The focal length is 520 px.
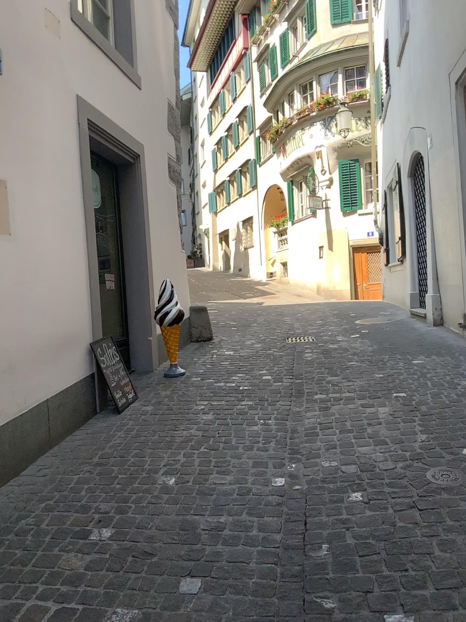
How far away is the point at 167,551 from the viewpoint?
2.22 metres

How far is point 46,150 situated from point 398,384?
126 inches

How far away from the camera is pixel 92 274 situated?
13.7 ft

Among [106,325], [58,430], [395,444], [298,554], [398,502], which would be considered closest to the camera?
[298,554]

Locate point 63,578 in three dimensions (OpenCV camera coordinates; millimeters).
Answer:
(-692, 1088, 2098)

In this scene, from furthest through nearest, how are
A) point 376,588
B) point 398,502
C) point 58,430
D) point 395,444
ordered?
point 58,430, point 395,444, point 398,502, point 376,588

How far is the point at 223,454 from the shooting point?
3.14 meters

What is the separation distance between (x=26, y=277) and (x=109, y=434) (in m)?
1.20

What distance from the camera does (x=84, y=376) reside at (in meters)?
3.96

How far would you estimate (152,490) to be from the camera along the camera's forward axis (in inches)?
108

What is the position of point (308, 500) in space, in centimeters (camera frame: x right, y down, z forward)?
(37, 94, 255)

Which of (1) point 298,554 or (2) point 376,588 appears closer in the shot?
(2) point 376,588

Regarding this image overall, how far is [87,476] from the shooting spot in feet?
9.76

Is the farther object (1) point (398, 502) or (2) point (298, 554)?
(1) point (398, 502)

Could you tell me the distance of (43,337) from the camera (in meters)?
3.46

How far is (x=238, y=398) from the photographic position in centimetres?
423

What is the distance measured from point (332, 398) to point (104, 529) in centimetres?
215

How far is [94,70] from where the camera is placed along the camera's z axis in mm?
4484

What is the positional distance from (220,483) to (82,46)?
358 centimetres

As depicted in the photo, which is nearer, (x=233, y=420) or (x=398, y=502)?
(x=398, y=502)

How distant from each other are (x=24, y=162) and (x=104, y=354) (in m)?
1.61

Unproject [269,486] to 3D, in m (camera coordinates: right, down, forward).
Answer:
(0.19, 0.93, 2.72)

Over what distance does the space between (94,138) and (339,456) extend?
336 centimetres
